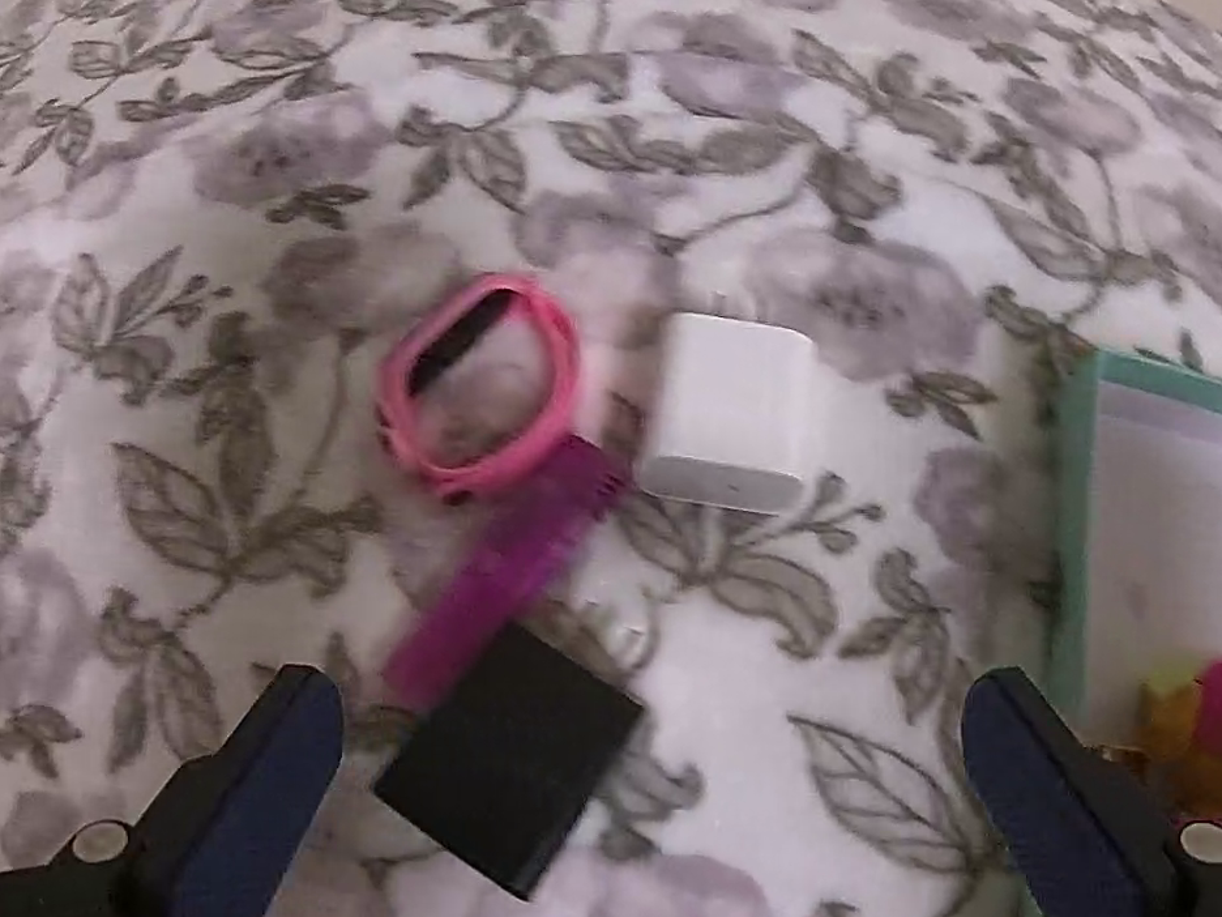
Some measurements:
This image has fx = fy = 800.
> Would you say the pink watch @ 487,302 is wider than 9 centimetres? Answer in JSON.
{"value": false}
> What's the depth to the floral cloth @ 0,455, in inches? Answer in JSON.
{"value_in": 8.2}
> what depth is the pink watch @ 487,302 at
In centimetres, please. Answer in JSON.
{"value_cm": 21.9}
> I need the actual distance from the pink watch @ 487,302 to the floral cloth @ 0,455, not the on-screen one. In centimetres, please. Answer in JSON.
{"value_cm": 18.0}
